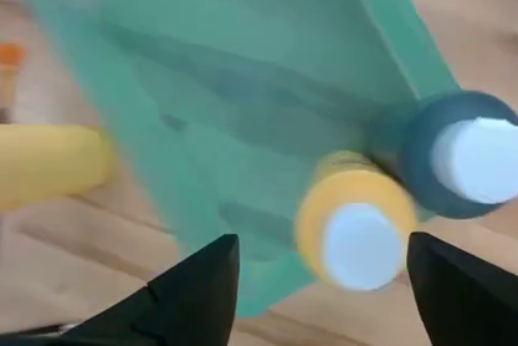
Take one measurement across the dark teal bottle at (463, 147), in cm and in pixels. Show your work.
Physical size ≈ 4.7 cm
Edge pixels: (403, 185), (517, 114)
Size in the image = √((517 - 403)² + (185 - 114)²) = 134 px
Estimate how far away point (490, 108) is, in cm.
14.4
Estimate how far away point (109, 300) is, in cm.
32.7
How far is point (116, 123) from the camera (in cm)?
30.6
